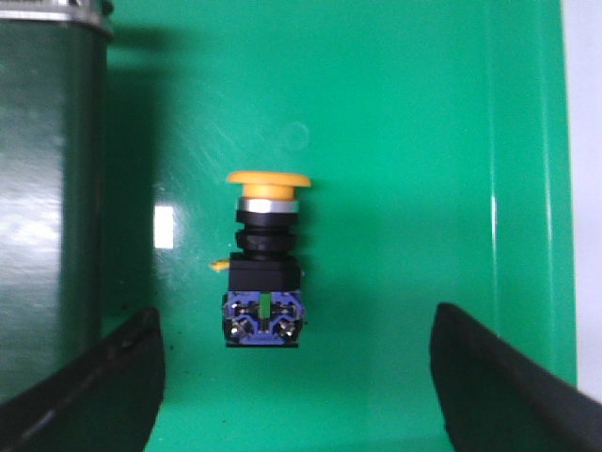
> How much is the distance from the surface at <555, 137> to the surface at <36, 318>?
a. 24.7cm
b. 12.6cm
a.
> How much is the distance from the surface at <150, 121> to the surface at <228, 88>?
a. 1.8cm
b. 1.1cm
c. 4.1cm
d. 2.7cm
c.
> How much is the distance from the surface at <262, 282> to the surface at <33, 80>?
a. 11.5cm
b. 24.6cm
a.
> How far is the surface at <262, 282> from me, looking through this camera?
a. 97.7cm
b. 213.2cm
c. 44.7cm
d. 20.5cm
d.
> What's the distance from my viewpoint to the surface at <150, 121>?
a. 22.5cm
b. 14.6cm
a.
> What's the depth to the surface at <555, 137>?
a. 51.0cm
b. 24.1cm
b.
